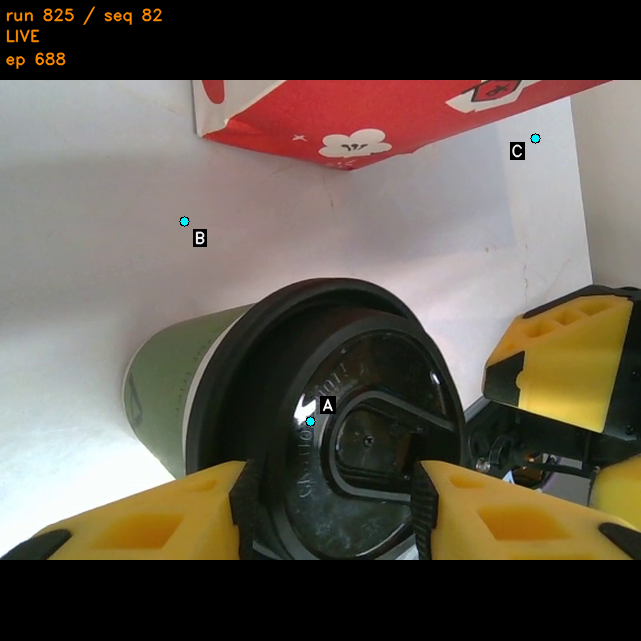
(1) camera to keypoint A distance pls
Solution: I'd estimate 9.9 cm.
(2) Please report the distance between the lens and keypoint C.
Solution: Depth: 46.7 cm.
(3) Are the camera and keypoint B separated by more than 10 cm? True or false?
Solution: true
